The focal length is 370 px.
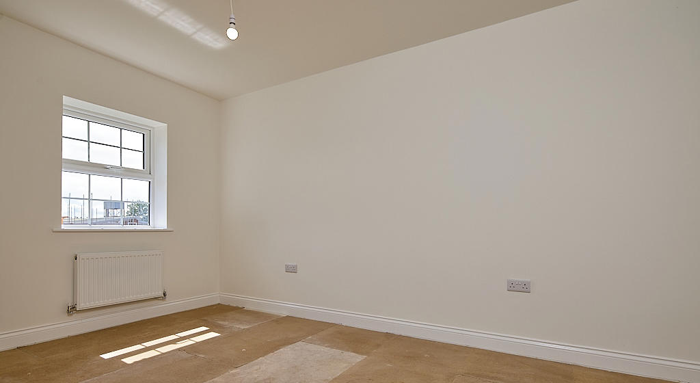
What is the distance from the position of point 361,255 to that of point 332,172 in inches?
36.9

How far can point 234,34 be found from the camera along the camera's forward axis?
7.61 feet

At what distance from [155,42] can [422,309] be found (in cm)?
345

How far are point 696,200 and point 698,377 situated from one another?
111 centimetres

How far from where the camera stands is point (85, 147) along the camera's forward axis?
375 centimetres

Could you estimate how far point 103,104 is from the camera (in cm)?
373

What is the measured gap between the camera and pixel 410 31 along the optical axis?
10.7 ft

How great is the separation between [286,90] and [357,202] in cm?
166

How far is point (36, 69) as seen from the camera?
3256mm

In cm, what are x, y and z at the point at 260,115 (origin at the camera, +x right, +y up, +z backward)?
(-112, 95, -465)

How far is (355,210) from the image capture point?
3803 mm

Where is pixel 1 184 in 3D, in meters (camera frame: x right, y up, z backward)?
(-2.81, 0.06, -3.01)

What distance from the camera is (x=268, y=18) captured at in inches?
120

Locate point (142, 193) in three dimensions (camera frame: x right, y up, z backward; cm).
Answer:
(-242, -2, -435)

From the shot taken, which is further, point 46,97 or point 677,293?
point 46,97

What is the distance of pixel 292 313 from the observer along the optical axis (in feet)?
13.6

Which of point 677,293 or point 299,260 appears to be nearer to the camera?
point 677,293

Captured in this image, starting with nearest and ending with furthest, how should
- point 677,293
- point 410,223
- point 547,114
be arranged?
point 677,293 → point 547,114 → point 410,223

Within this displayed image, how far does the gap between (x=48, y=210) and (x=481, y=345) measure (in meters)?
3.89

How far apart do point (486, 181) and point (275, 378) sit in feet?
7.20

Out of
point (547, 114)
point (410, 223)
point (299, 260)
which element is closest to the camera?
point (547, 114)

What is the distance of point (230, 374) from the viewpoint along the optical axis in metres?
2.51

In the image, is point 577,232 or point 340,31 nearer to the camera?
point 577,232
